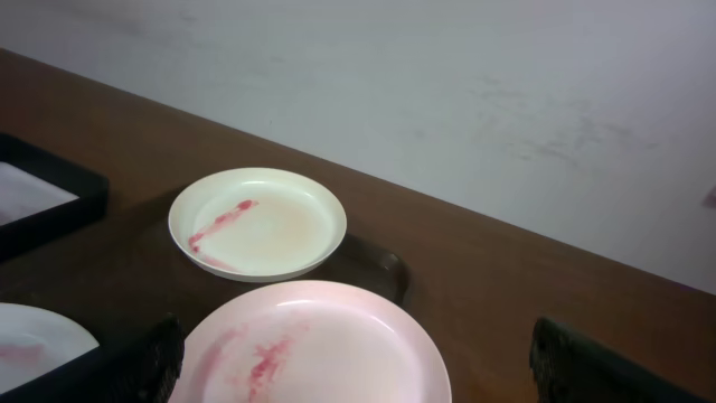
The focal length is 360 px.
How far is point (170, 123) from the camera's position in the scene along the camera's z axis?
65.3cm

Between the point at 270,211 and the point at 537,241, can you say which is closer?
the point at 270,211

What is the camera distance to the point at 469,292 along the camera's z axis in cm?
41.6

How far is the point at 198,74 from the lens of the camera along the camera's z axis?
2.251ft

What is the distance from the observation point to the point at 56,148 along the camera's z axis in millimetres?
485

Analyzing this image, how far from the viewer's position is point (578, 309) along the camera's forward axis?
0.44 meters

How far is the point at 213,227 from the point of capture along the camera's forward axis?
395 mm

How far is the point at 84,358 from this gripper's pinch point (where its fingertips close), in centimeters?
5.8

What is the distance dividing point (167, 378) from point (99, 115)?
0.68 m

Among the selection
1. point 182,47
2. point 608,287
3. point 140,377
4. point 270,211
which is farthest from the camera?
point 182,47

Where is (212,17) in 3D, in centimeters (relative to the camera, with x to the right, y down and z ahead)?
(-25.2, -32.3, 63.7)

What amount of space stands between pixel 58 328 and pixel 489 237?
1.656 feet

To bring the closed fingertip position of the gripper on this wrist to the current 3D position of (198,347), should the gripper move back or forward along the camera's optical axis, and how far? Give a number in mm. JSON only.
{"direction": "forward", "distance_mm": 167}

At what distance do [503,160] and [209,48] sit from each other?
1.811 feet

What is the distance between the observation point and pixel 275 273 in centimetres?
35.8

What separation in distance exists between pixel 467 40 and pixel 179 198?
0.45m

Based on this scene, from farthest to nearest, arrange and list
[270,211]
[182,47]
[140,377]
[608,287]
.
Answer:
1. [182,47]
2. [608,287]
3. [270,211]
4. [140,377]

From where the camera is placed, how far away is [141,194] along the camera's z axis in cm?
43.7

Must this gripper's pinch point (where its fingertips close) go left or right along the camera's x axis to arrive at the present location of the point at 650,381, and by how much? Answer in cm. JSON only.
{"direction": "right", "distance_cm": 5.1}

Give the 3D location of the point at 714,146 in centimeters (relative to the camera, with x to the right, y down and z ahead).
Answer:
(48.1, -7.2, 48.1)

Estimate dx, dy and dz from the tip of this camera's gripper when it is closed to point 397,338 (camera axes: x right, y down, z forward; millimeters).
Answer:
(36, 80, 207)

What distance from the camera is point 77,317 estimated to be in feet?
0.89

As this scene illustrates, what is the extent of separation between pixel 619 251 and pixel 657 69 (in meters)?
0.27

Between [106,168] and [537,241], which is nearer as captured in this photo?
[106,168]

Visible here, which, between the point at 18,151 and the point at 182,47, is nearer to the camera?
the point at 18,151

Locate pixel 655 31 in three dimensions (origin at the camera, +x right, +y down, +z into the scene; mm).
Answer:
(383, -215, 459)

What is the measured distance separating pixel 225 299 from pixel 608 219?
0.56 metres
